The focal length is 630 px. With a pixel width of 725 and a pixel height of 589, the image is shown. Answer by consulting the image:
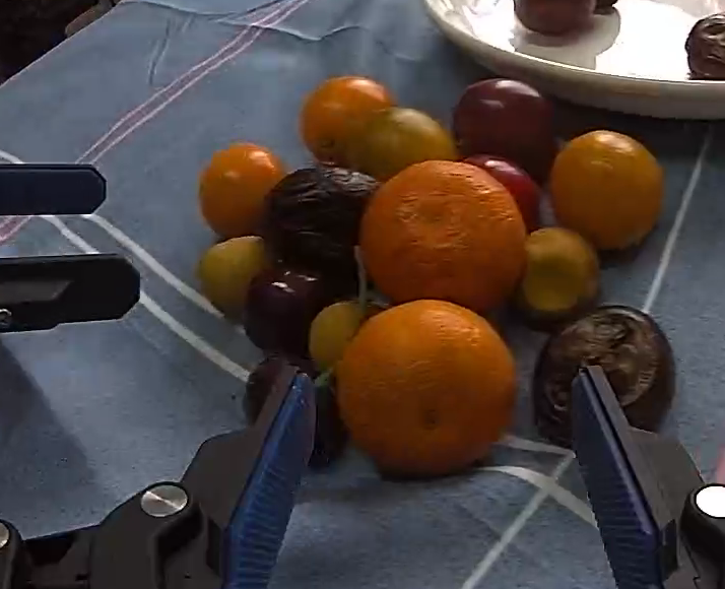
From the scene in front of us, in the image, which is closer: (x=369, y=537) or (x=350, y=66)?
(x=369, y=537)

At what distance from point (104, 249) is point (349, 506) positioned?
16.5cm

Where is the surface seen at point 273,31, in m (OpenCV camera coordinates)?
(-0.059, -0.162, 0.364)

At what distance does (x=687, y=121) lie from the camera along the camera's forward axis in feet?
0.748

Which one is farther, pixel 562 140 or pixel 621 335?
pixel 562 140

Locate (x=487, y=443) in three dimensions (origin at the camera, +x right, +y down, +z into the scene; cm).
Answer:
(2.9, 3.5, 14.2)

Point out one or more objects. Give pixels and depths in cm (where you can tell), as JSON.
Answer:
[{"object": "large orange", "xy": [426, 386], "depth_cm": 13.6}, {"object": "plate", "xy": [472, 20]}]

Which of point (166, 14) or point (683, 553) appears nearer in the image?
point (683, 553)

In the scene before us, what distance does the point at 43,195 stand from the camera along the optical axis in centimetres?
20.4

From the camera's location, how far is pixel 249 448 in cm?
9.8

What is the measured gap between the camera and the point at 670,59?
0.813 ft

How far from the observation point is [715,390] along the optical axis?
0.488ft

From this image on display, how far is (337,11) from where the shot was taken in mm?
360

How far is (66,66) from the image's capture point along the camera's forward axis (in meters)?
0.403

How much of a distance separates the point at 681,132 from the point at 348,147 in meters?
0.135

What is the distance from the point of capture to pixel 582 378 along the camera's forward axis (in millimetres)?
112

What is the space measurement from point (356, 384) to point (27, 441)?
10.9 centimetres

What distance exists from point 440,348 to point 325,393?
39 millimetres
